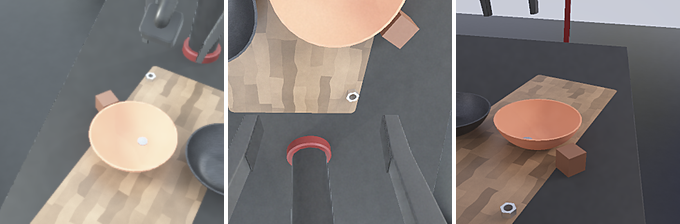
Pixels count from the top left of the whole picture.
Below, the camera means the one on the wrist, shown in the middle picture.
Prompt: Okay, the cube near 399,30 versus the nut near 353,97: which one's closer to the camera?
Response: the cube

Prompt: distance from camera to point 266,64?
Response: 374mm

Prompt: the camera and point 231,25 more than 200mm apart? Write 1 for yes and 0 for no.
Response: 1

Prompt: What's the distance between the nut near 353,97 and the cube near 399,30?
Response: 147mm

Prompt: What is the direct line distance between point 388,8 and point 364,142?
Response: 299mm

Prompt: Please report the distance between the lens and point 364,142.
Response: 540mm

